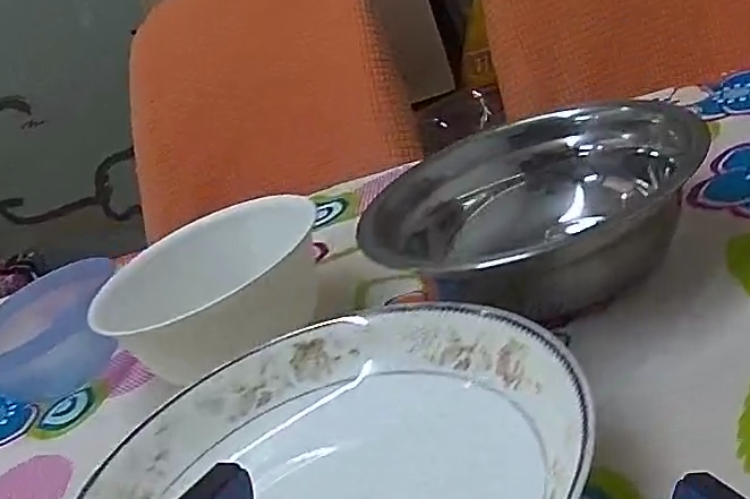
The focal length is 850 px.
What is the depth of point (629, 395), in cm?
26.6
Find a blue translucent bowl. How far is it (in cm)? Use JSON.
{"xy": [33, 349], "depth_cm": 36.5}
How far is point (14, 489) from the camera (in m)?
0.34
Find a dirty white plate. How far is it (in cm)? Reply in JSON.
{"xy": [411, 446], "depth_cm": 27.5}
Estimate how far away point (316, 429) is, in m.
0.29
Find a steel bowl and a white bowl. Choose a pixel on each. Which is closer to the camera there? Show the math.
Steel bowl: at (581, 186), depth ≈ 35.4 cm
White bowl: at (235, 298), depth ≈ 32.0 cm
Depths: 32.0 < 35.4
Answer: white bowl
